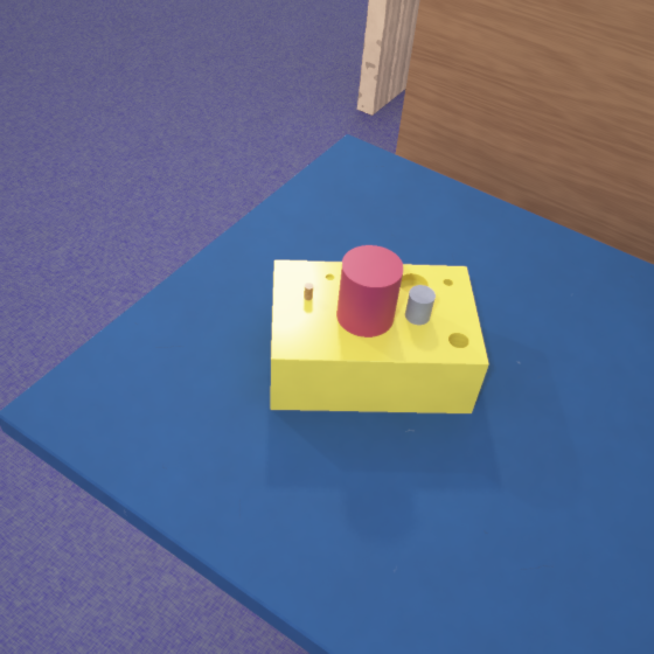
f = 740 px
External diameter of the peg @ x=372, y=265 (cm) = 5.2
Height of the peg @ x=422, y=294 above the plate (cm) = 2.7
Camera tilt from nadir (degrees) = 43
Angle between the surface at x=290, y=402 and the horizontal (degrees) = 90
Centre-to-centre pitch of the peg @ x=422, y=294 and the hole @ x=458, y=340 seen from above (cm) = 4.4
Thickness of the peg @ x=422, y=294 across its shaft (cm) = 2.3
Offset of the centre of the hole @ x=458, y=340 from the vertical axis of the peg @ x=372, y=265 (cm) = 8.6
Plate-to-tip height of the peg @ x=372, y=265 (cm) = 6.1
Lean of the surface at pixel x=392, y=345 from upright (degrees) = 90
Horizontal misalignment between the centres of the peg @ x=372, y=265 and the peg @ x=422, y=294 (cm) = 4.8
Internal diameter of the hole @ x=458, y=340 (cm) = 1.9
